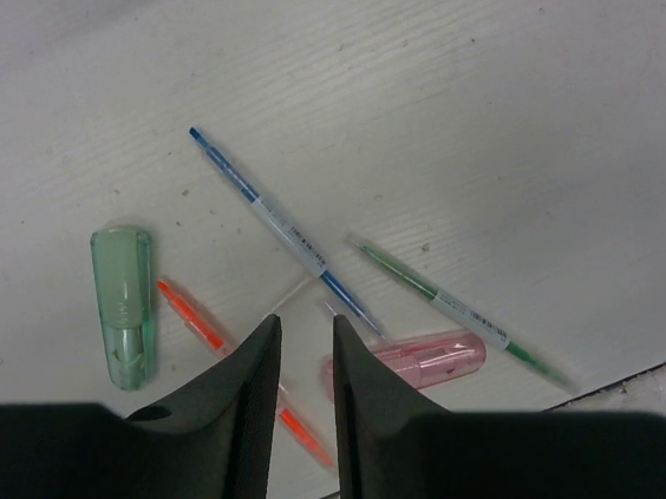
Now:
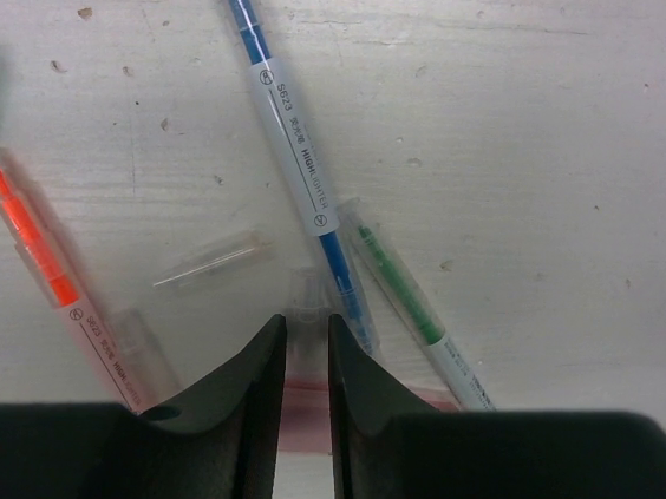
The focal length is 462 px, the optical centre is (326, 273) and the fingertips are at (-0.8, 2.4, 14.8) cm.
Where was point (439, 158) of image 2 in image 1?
[391, 189]
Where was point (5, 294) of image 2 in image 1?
[184, 356]
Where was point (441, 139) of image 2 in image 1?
[387, 179]
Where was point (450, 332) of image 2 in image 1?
[443, 288]
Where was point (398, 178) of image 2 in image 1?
[373, 209]
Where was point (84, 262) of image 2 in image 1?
[220, 321]
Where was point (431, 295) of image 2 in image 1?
[421, 270]
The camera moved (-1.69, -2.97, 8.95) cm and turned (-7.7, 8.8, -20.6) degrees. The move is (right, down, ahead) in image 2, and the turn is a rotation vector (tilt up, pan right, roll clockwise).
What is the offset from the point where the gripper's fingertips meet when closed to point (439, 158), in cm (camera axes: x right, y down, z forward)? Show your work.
Match in image 1: (391, 189)
Lens distortion: small
With the camera's turn undone = (391, 189) rotated by (7.7, -8.8, 20.6) degrees = (359, 142)
Parallax in x = 359 - 439 = -80 px
Pixels from centre = 359 - 326 = 33 px
Depth = (focal length * move right - pixels from centre * move ahead) / parallax = (462 * (-1.69) - 33 * 8.95) / (-80) = (-780.78 - 295.35) / (-80) = -1076.13 / (-80) = 13.5 cm
Right of the camera = (x - centre x) * depth / focal length = (439 - 326) * 13.5 / 462 = 3.3 cm
Down from the camera = (y - centre y) * depth / focal length = (158 - 273) * 13.5 / 462 = -3.4 cm
From the fingertips = (right, down, depth) - fingertips = (3.3, -3.4, 13.5) - (-0.8, 2.4, 14.8) = (4.1, -5.8, -1.3) cm
Would the fingertips close on that exact spot? no
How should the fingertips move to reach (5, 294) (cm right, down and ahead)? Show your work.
Match in image 1: (184, 356)
Lens distortion: small
With the camera's turn undone = (184, 356) rotated by (7.7, -8.8, 20.6) degrees = (94, 226)
Parallax in x = 94 - 5 = 89 px
Pixels from centre = 94 - 326 = -232 px
Depth = (focal length * move right - pixels from centre * move ahead) / parallax = (462 * (-1.69) - (-232) * 8.95) / 89 = (-780.78 - (-2076.4)) / 89 = 1295.62 / 89 = 14.6 cm
Right of the camera ≈ -10.3 cm
Down from the camera ≈ 0.7 cm
From the fingertips = (right, down, depth) - fingertips = (-10.3, 0.7, 14.6) - (-0.8, 2.4, 14.8) = (-9.5, -1.7, -0.2) cm
Would the fingertips close on that exact spot? no
